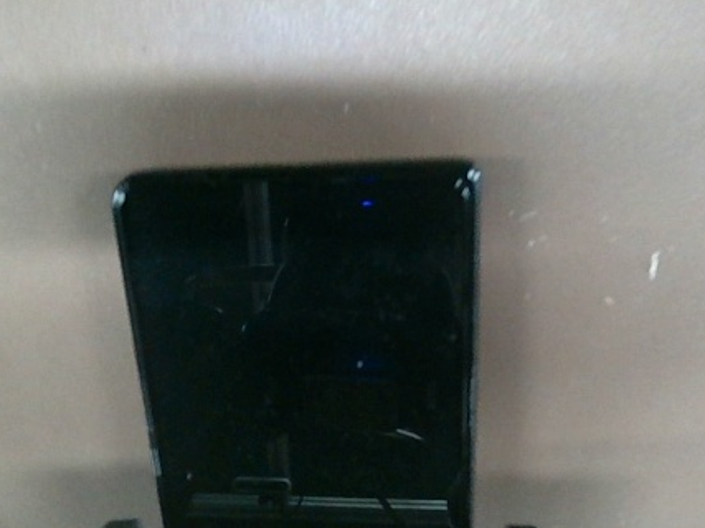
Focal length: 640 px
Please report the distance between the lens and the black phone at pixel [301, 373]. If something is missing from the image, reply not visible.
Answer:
Looks like 128 mm.
